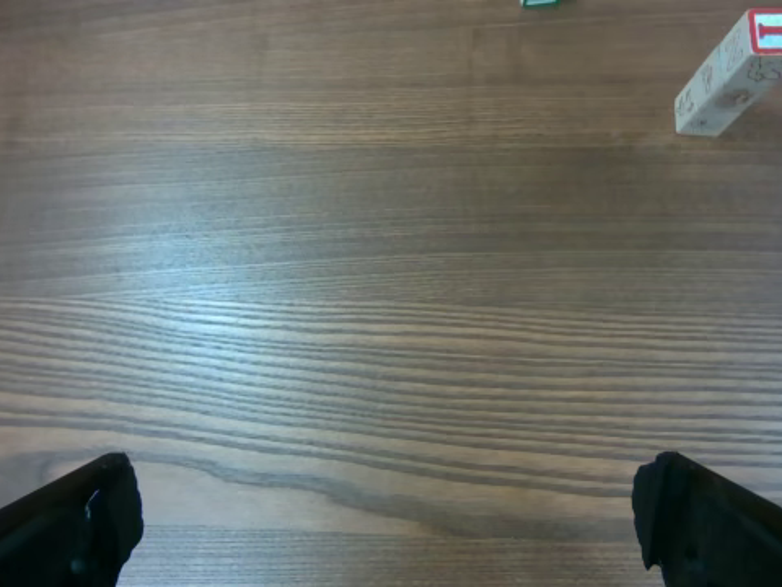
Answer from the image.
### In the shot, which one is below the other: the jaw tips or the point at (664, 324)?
the jaw tips

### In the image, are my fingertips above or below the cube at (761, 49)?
below

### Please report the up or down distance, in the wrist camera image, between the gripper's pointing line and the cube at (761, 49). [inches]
up: 2.6

